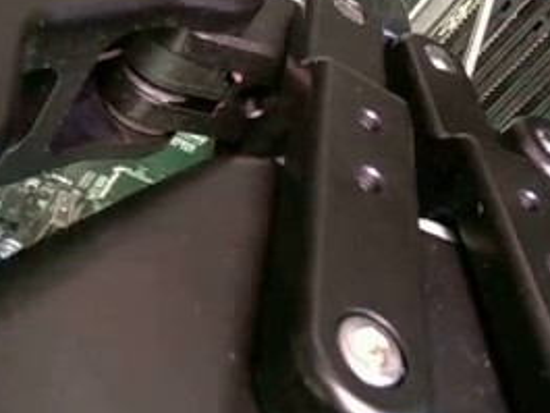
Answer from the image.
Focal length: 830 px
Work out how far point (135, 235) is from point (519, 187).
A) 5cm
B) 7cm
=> A)
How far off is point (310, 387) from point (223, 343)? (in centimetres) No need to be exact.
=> 1cm
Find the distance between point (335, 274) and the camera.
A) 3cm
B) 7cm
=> B)
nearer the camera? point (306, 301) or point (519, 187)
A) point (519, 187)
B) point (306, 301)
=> B)
